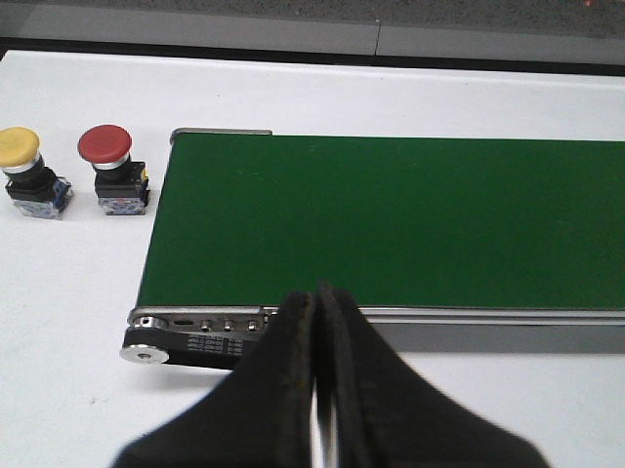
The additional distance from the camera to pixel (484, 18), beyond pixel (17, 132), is 140 mm.
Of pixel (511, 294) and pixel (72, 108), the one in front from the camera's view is pixel (511, 294).
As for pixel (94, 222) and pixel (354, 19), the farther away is pixel (354, 19).
